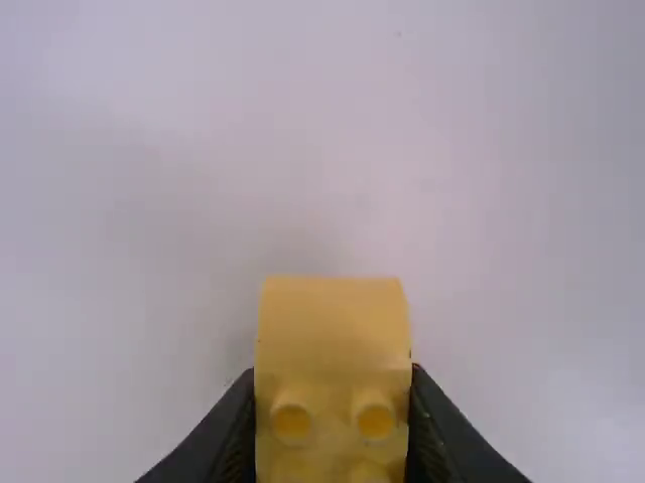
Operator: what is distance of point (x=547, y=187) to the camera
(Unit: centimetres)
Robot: approximately 18.1 cm
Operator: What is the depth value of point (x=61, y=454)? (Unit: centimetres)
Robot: approximately 17.5 cm
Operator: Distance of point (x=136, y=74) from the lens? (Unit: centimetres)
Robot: approximately 17.3 cm
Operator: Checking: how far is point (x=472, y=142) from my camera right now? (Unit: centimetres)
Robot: approximately 17.9 cm
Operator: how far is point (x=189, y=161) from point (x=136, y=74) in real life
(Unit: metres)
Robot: approximately 0.045 m
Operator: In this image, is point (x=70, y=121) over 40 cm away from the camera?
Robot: no
